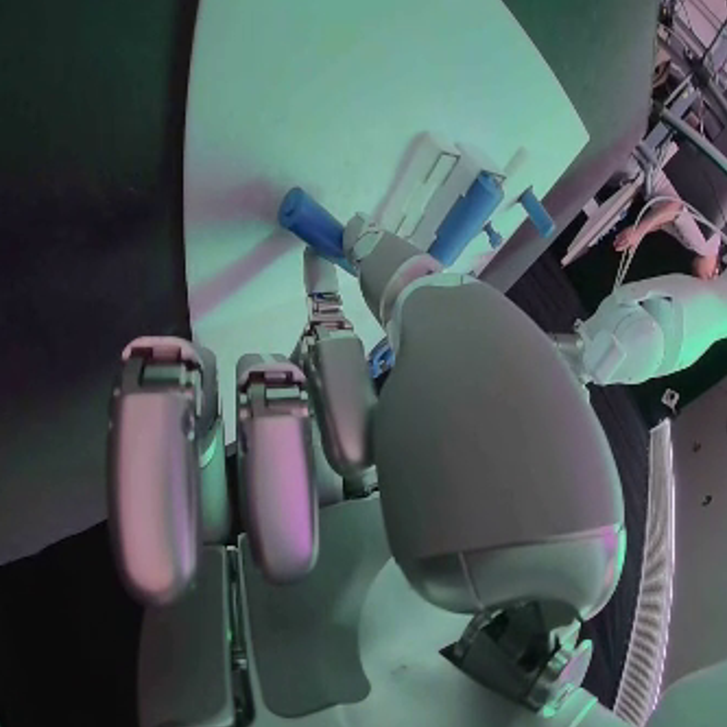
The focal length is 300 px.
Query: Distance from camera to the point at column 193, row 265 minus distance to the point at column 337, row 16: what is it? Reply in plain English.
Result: by 0.048 m
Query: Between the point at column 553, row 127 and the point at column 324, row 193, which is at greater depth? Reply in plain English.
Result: It's the point at column 553, row 127.
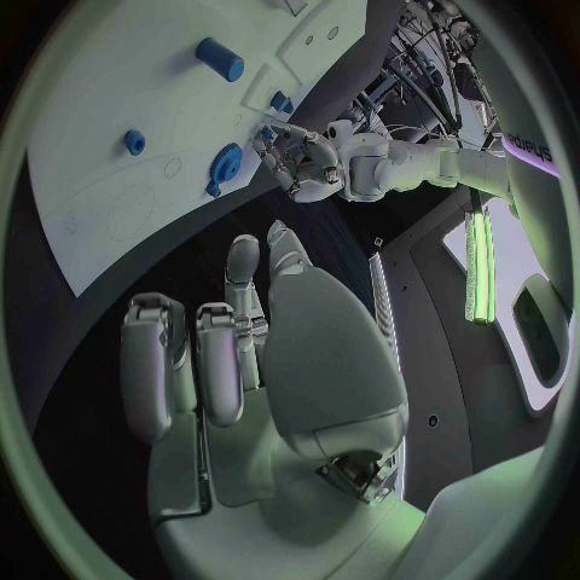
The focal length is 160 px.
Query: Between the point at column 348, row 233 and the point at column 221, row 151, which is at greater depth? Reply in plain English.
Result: It's the point at column 348, row 233.
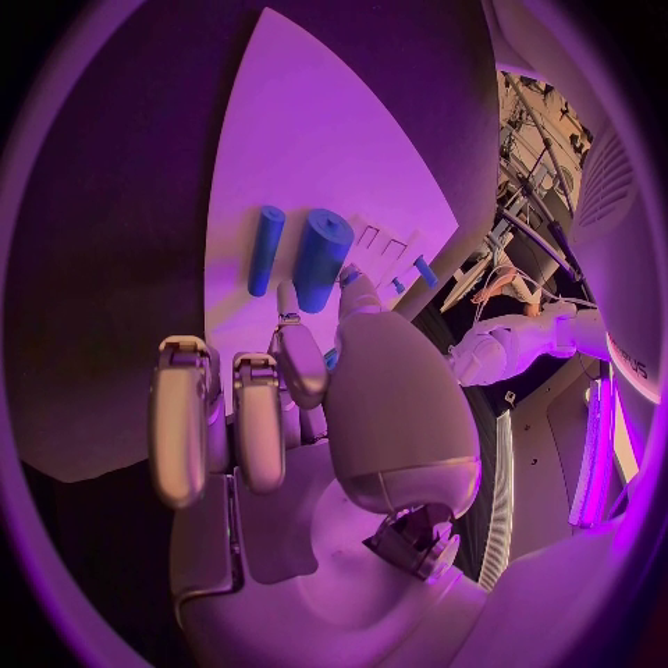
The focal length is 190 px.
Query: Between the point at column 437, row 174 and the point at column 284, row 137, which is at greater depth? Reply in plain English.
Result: It's the point at column 437, row 174.
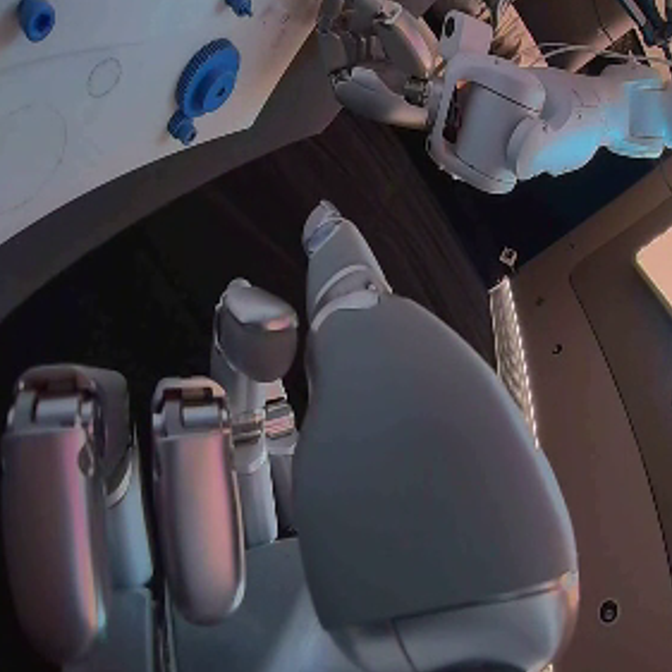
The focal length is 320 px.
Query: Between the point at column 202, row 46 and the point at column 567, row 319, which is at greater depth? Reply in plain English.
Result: It's the point at column 567, row 319.
